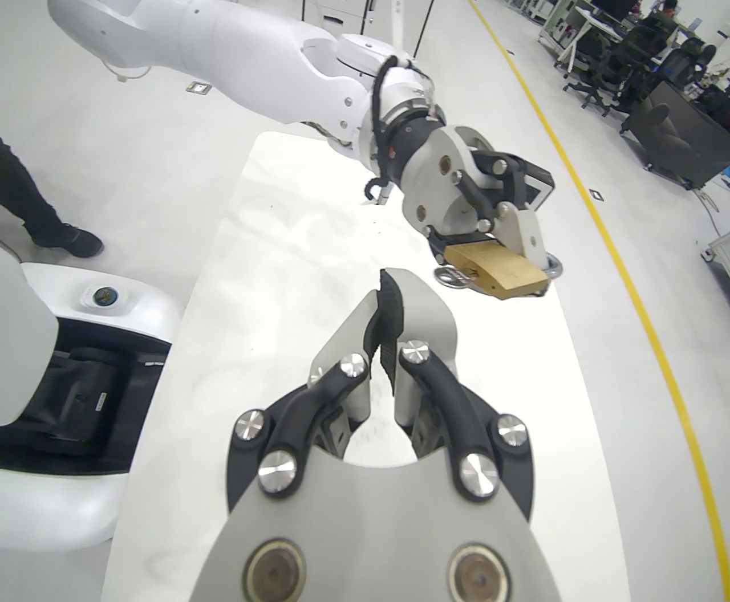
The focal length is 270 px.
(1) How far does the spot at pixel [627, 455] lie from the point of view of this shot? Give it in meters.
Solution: Roughly 1.055 m from the viewpoint.
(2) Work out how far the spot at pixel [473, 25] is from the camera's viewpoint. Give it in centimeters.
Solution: Maybe 366.7 cm.
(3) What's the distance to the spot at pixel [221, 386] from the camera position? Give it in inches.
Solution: 12.5 in.
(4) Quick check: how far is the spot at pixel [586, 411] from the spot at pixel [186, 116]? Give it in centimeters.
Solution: That's roughly 215.2 cm.
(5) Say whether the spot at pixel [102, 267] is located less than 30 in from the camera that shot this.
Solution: no
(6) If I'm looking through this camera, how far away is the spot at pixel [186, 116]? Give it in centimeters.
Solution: That's 151.4 cm.
